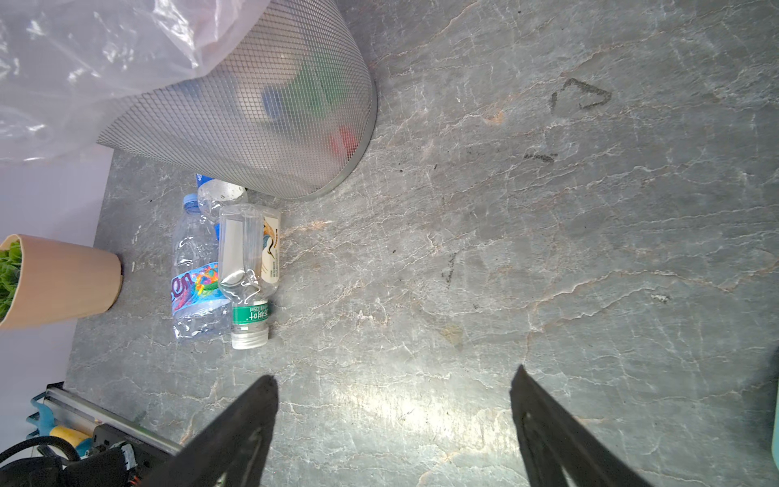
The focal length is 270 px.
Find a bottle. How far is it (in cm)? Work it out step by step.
Location: (198, 301)
Opposite edges: (189, 194), (203, 333)
Size in the image = √((203 - 189)² + (333 - 194)²) = 140 px
Physical size ≈ 19.3 cm
Depth = focal length · physical size / size in the image = 270 · 19.3 / 140 = 37.2 cm
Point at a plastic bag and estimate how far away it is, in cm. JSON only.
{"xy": [85, 53], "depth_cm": 11.8}
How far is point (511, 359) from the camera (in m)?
0.248
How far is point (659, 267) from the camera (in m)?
0.219
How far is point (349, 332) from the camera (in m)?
0.313
